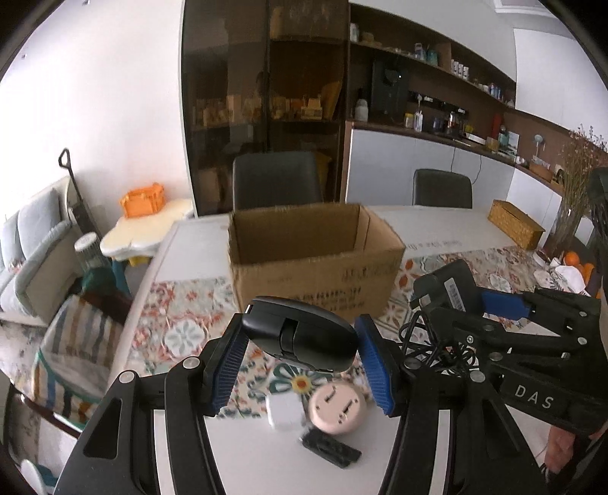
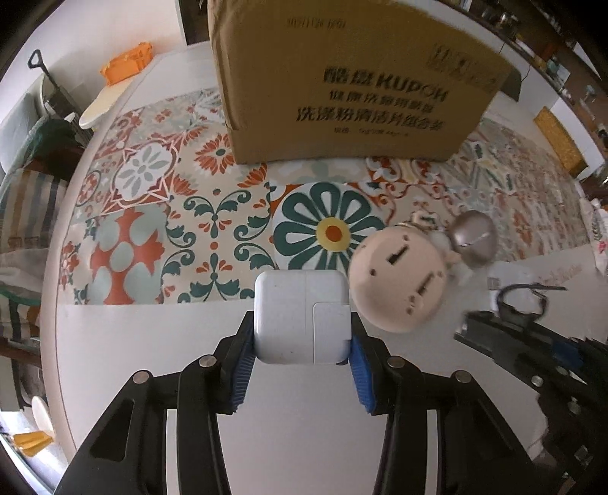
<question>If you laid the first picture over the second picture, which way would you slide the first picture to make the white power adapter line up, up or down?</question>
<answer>up</answer>
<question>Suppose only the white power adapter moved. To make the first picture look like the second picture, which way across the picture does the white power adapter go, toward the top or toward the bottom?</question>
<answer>toward the top</answer>
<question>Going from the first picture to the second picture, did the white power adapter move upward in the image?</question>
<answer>yes</answer>
